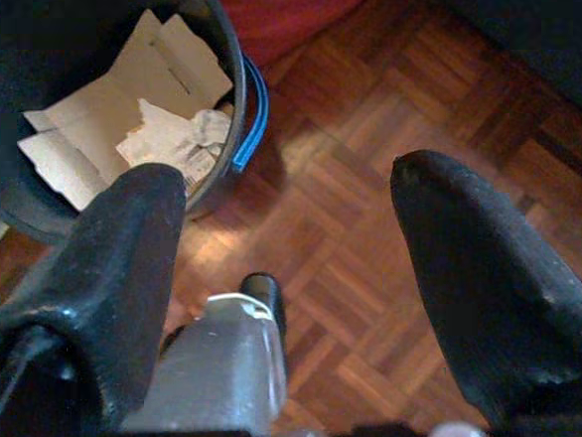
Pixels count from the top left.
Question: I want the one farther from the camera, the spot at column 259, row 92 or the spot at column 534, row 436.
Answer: the spot at column 259, row 92

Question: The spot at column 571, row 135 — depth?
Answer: 63.2 cm

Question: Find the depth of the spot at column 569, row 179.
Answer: 63.5 cm

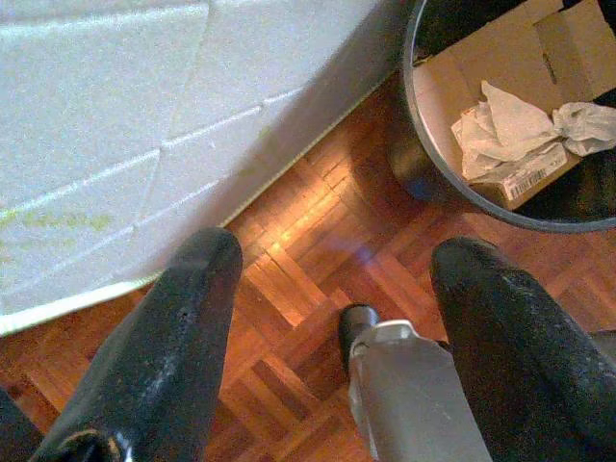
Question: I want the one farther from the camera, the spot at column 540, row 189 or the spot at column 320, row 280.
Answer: the spot at column 320, row 280

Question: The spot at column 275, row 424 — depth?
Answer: 62.5 cm

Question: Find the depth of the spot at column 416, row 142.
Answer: 37.7 cm

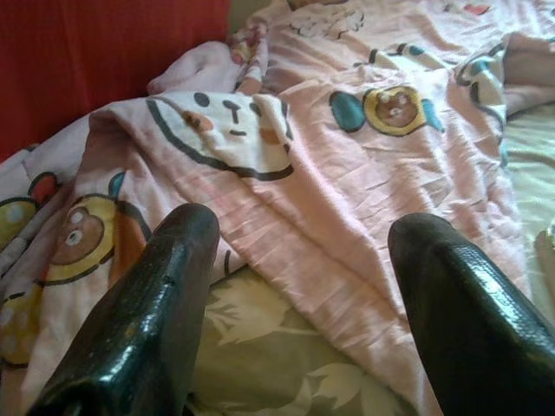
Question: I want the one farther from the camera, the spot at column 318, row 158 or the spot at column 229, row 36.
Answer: the spot at column 229, row 36

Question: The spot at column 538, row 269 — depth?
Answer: 30.9 cm

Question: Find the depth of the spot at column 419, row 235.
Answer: 8.6 cm

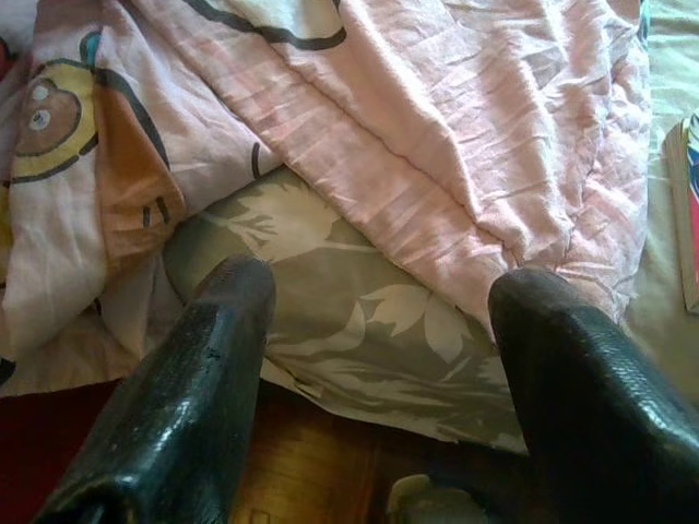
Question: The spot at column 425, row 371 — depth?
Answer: 31.6 cm

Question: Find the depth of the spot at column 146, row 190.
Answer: 24.5 cm

